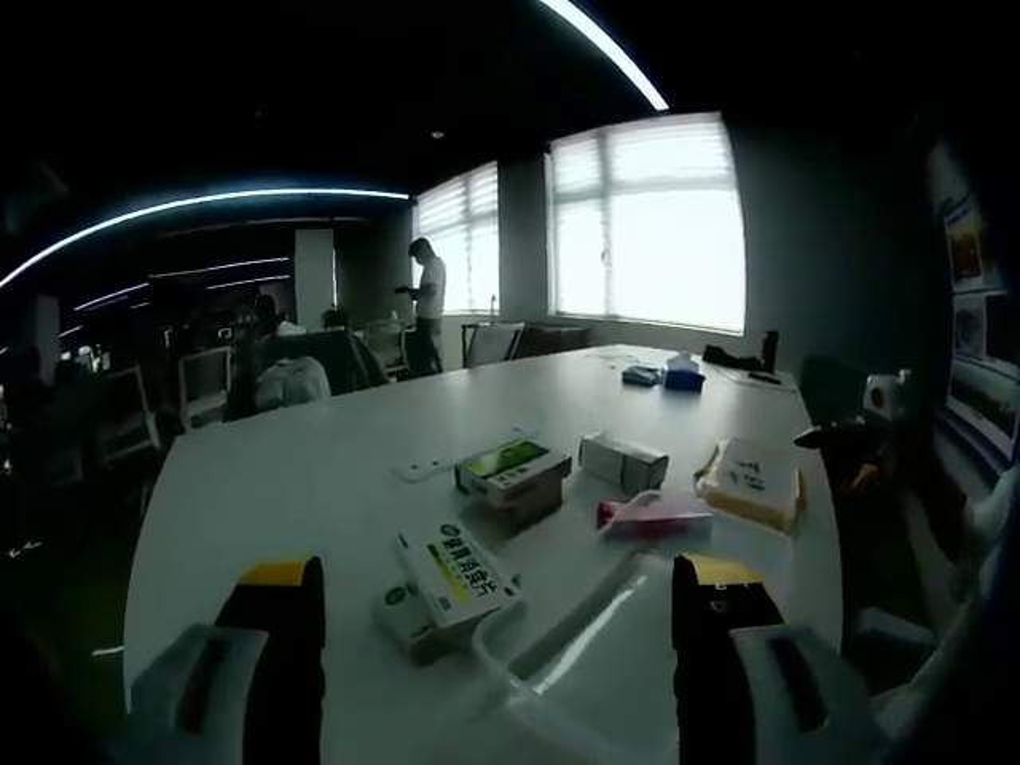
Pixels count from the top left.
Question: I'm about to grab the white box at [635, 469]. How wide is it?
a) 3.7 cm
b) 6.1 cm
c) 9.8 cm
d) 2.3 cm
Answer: b

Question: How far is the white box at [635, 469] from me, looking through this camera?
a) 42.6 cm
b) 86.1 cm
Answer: a

